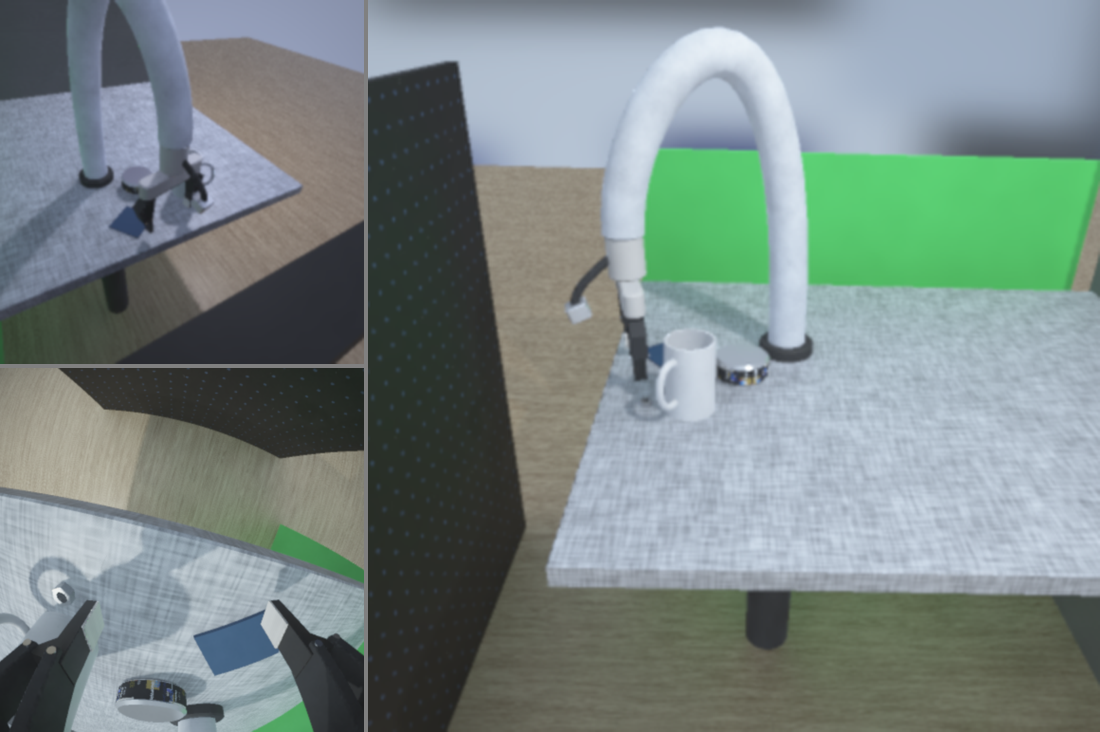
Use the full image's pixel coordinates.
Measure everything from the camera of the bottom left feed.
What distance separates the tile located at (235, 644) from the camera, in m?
0.142
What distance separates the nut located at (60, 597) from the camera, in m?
0.117
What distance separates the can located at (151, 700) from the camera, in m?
0.135
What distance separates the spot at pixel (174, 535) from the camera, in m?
0.108
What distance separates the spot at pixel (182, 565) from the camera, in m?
0.115
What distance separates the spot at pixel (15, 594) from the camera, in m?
0.121
